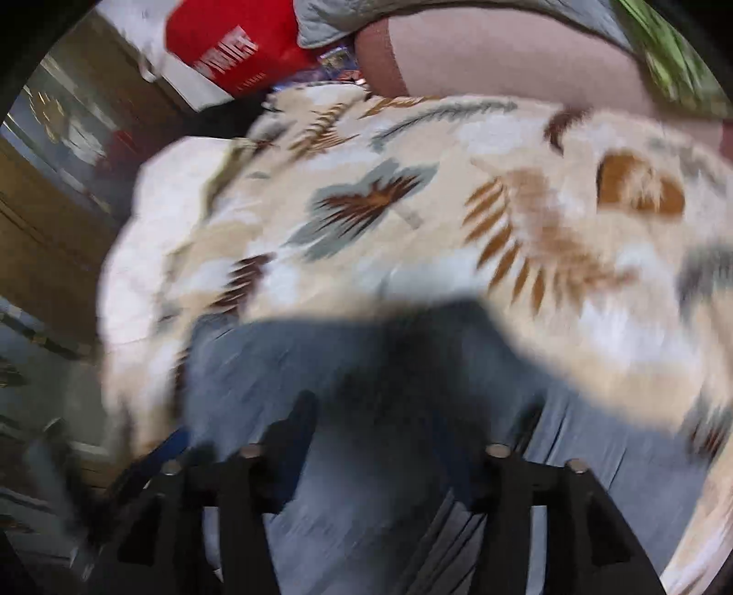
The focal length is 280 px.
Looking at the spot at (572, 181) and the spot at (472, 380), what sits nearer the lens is the spot at (472, 380).
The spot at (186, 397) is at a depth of 23.5cm.
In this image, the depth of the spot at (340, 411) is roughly 17.9cm.
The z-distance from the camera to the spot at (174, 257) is 38.5cm.
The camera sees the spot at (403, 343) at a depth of 19.1cm.
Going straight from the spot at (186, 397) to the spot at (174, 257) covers 28.1cm.
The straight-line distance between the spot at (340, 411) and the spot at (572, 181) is 30.2cm.
